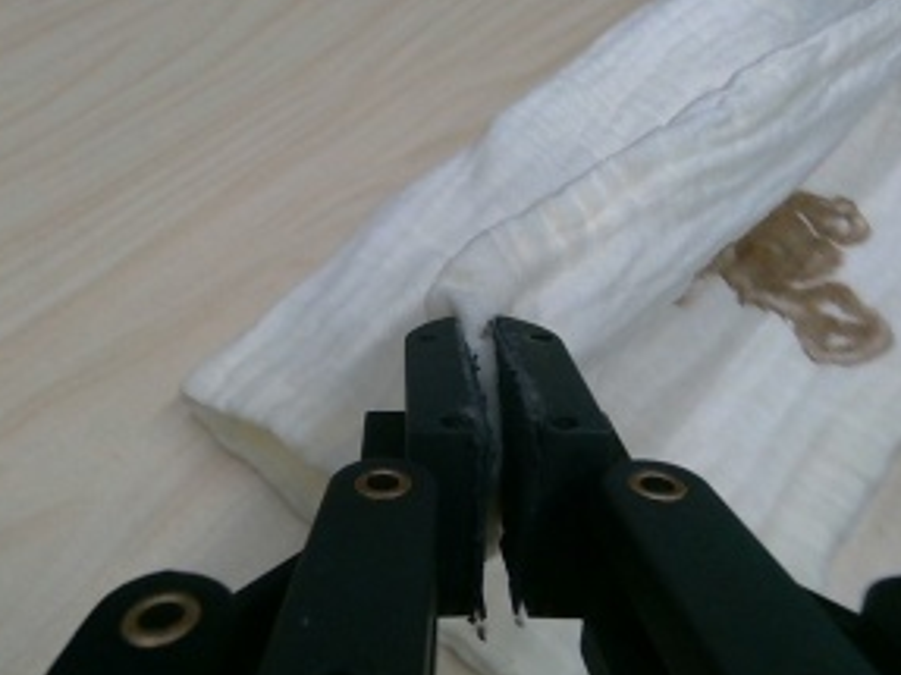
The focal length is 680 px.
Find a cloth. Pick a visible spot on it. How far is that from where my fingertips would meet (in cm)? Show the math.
Where the fingertips would meet: at (479, 371), depth: about 11.2 cm
Cloth: at (742, 98), depth: about 16.9 cm
Ahead = object depth - fingertip depth = 16.9 - 11.2 = 5.7 cm
Right of the fingertips: about 7.1 cm
Down from the fingertips: about -6.5 cm
Distance = sqrt(ahead^2 + right^2 + down^2) = sqrt(5.7^2 + 7.1^2 + (-6.5)^2) = 11.2 cm
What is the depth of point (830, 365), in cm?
18.0
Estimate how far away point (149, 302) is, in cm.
18.6
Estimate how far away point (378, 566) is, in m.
0.060
